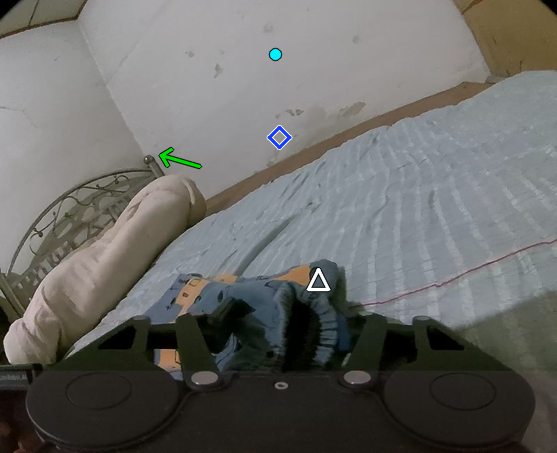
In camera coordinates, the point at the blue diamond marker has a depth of 1445 millimetres.
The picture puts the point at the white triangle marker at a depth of 161 millimetres.
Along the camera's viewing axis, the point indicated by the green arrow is 1816 millimetres out.
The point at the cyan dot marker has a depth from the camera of 1159 millimetres.
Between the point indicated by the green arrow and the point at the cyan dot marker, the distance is 1174 millimetres.
